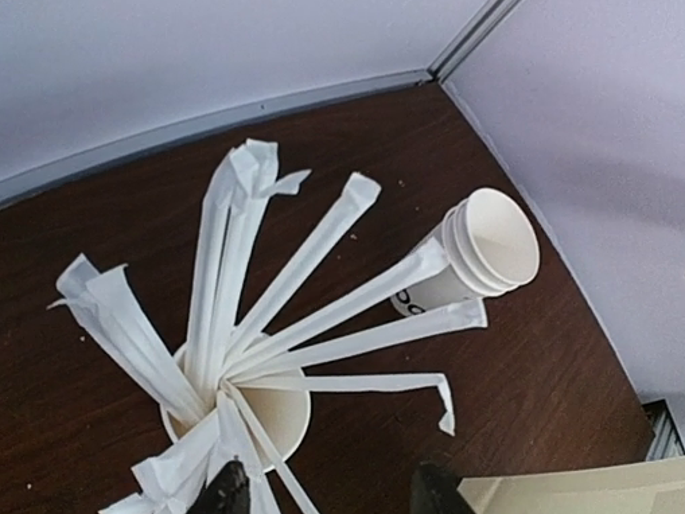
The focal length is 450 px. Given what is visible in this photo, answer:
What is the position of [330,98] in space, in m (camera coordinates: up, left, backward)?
(0.203, 0.015, -0.558)

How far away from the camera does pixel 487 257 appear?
0.358m

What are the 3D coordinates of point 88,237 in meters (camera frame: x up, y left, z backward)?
(0.016, 0.213, -0.339)

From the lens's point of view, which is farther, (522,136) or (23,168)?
(522,136)

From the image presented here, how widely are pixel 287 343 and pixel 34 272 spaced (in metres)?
0.224

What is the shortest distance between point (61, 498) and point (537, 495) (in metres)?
0.366

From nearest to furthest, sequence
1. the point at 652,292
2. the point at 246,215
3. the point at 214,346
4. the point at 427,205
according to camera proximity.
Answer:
1. the point at 246,215
2. the point at 214,346
3. the point at 427,205
4. the point at 652,292

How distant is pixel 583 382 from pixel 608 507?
0.353m

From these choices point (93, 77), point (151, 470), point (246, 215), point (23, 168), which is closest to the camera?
point (151, 470)

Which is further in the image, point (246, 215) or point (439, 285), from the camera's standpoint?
point (439, 285)

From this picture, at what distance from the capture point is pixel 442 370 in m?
0.455

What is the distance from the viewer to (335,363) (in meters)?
0.402

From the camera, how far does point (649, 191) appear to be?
55.7 centimetres

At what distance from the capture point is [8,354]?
0.273 meters

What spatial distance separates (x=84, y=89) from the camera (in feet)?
1.023

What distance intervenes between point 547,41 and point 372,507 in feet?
2.120

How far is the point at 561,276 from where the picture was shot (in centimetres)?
62.7

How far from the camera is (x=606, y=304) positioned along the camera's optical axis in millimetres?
673

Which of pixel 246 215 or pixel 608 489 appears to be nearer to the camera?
pixel 246 215

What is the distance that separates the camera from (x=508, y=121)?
682 millimetres

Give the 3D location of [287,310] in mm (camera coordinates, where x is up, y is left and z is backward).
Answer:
(-48, 49, -402)

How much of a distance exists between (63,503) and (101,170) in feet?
0.955

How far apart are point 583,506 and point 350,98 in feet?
1.747
